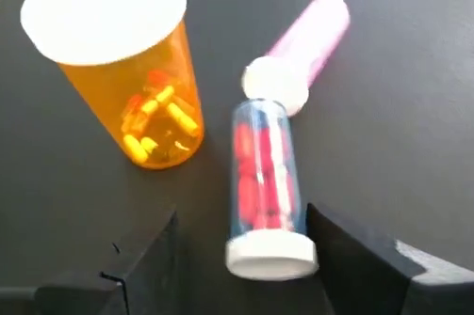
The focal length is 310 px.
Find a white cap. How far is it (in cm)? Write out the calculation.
Location: (271, 254)
Edges: (226, 255), (316, 255)
Size in pixels = 316 − 226 = 90 px
Real size ≈ 2.5 cm
Distance = focal length × real size / size in pixels = 310 × 2.5 / 90 = 8.6 cm
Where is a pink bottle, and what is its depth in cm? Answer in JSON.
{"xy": [280, 74], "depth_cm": 12.3}
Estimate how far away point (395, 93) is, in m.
0.139
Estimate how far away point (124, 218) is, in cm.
12.4
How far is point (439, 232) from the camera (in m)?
0.105
